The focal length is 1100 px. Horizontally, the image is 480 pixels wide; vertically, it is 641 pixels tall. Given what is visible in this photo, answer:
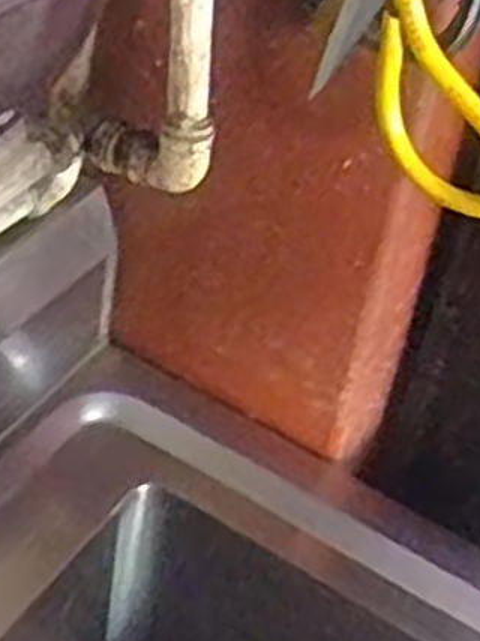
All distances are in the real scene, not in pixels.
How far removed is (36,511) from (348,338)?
28.5 centimetres

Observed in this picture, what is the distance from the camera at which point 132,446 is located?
0.698 meters

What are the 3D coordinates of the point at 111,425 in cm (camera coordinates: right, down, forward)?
(-8.0, 6.5, 69.6)

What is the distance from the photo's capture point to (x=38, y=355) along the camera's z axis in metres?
0.730

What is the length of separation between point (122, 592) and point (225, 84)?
0.337 meters

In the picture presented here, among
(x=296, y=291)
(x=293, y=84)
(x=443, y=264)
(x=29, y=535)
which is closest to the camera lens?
(x=293, y=84)

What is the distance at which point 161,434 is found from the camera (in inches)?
27.39

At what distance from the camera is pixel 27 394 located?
0.748 m

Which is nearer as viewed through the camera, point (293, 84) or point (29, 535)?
point (293, 84)

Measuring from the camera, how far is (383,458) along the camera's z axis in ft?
2.596

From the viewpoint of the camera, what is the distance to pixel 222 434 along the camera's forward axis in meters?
0.706

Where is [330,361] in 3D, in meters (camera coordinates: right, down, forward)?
(0.054, 0.024, 0.668)

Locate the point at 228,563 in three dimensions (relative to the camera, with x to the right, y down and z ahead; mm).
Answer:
(-7, 144, 678)

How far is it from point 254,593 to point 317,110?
0.960 ft

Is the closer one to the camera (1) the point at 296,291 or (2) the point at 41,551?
(1) the point at 296,291

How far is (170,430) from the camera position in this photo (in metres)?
0.697

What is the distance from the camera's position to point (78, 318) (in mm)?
714

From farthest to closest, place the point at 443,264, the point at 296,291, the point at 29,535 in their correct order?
the point at 29,535
the point at 443,264
the point at 296,291

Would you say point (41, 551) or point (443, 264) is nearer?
point (443, 264)

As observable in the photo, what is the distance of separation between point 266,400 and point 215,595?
122 millimetres

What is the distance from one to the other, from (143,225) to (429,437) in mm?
242

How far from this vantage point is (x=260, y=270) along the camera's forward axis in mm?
650

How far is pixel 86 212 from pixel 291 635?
0.280 m
